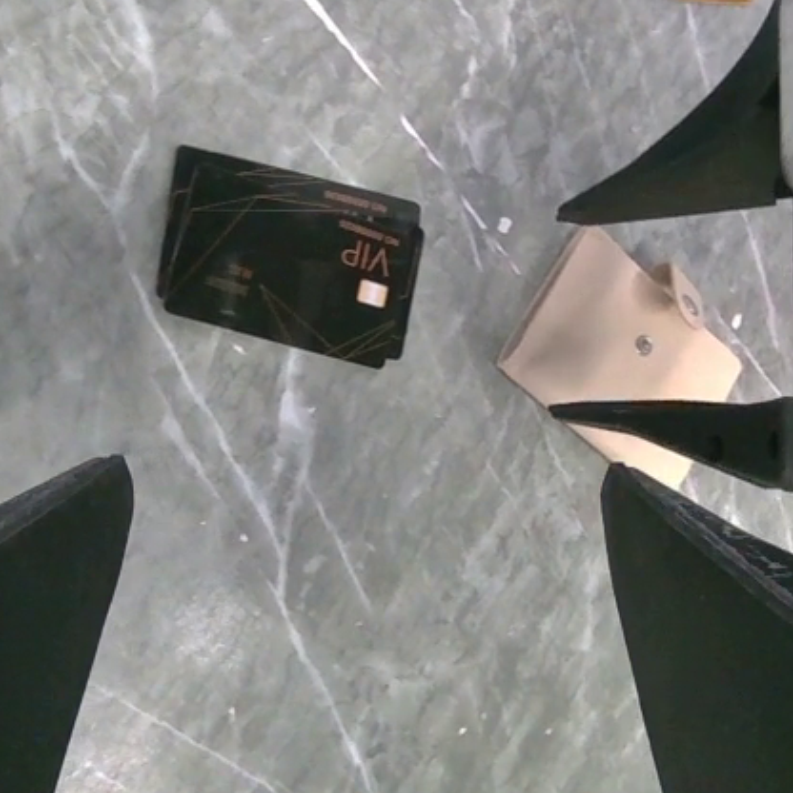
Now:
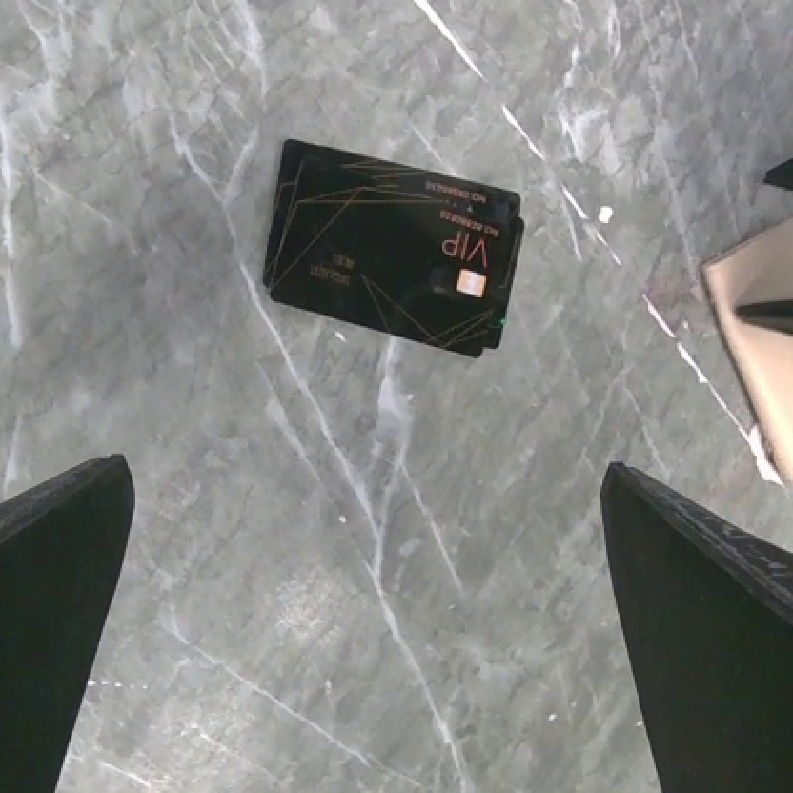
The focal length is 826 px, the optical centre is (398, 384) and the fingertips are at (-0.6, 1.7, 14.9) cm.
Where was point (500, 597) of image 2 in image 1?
[408, 612]
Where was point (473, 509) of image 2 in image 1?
[379, 523]
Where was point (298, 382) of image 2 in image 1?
[195, 396]
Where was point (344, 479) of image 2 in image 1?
[244, 496]
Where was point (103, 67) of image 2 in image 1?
out of view
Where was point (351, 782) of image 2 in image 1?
out of view
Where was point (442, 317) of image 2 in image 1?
[344, 328]
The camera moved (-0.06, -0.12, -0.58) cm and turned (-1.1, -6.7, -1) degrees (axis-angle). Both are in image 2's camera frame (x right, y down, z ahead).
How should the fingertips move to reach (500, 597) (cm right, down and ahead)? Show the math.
Match in image 1: (408, 612)
Lens distortion: small
Without the rotation = (408, 612) rotated by (1.1, 6.7, 1) degrees = (501, 598)
Shift in x = 501 − 500 = 1 px, too small to triangulate
Estimated depth ≈ 33.0 cm
Right of the camera = (x − centre x) × depth / focal length = (500 − 398) × 33.0 / 826 = 4.1 cm
Down from the camera = (y − centre y) × depth / focal length = (597 − 384) × 33.0 / 826 = 8.5 cm
Offset = (right, down, depth) − fingertips = (4.1, 8.5, 33.0) − (-0.6, 1.7, 14.9) = (4.7, 6.8, 18.1) cm
Between the fingers? no
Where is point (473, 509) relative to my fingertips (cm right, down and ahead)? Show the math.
Match in image 1: (379, 523)
Lens distortion: small
Without the rotation = (379, 523) rotated by (1.1, 6.7, 1) degrees = (473, 508)
Shift in y = 508 − 509 = -1 px, too small to triangulate
Estimated depth ≈ 32.5 cm
Right of the camera = (x − centre x) × depth / focal length = (473 − 398) × 32.5 / 826 = 3.0 cm
Down from the camera = (y − centre y) × depth / focal length = (509 − 384) × 32.5 / 826 = 4.9 cm
Offset = (right, down, depth) − fingertips = (3.0, 4.9, 32.5) − (-0.6, 1.7, 14.9) = (3.6, 3.2, 17.6) cm
Between the fingers? no
